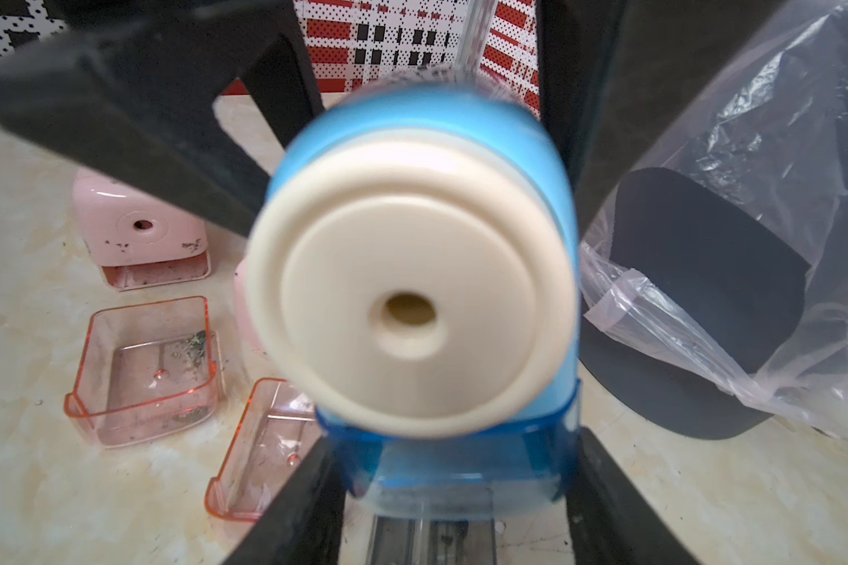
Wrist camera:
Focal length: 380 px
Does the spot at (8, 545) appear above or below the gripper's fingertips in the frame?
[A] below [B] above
[A] below

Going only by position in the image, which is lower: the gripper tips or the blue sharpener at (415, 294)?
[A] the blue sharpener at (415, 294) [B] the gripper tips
[B] the gripper tips

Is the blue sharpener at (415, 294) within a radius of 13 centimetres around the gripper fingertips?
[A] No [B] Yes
[B] Yes

